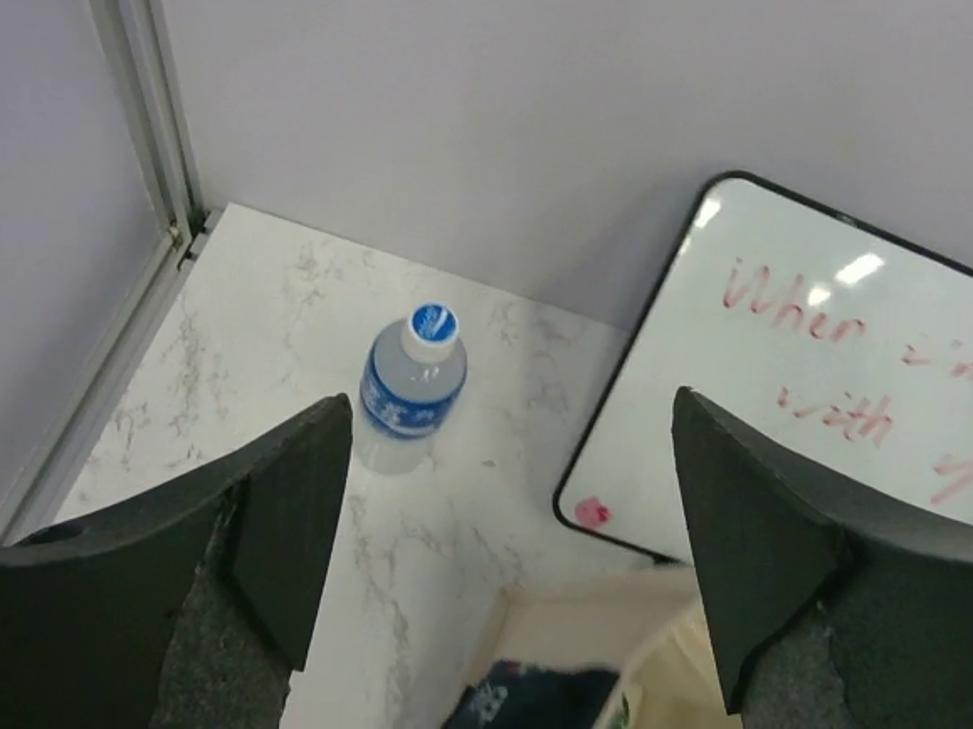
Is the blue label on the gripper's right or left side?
left
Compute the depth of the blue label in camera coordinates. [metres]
0.402
